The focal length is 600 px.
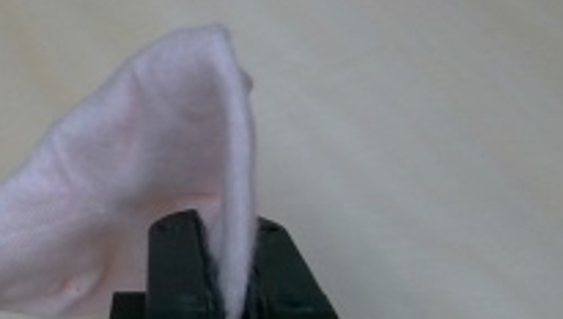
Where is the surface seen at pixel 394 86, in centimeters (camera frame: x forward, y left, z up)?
(22.2, -3.7, 2.4)

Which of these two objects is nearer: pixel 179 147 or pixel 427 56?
pixel 179 147

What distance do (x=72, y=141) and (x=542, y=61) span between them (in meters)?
0.18

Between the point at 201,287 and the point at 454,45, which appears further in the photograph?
the point at 454,45

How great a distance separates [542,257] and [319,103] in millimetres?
84

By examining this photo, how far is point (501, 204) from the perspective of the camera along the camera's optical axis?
0.20 meters

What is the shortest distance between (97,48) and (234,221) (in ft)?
0.49

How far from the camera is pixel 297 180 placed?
201 mm

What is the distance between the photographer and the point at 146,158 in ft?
0.35

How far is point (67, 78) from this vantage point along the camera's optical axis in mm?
210

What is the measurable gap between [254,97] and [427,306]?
88 mm

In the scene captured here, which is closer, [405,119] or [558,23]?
[405,119]

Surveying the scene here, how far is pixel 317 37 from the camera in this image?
22.8 cm

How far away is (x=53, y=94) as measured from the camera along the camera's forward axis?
0.679 feet

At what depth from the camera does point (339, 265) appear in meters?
0.19

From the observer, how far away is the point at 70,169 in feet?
0.34

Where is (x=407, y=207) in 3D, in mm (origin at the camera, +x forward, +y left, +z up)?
(201, -39, -16)

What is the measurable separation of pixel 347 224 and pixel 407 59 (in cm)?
6.7

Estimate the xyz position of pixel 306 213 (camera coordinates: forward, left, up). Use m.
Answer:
(0.196, -0.007, -0.017)

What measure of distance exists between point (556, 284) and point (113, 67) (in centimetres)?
16.0

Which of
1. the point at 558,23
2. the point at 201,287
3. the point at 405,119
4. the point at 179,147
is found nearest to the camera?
the point at 201,287

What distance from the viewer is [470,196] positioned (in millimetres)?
205

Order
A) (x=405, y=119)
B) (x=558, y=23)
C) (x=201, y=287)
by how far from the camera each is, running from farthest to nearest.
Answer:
1. (x=558, y=23)
2. (x=405, y=119)
3. (x=201, y=287)
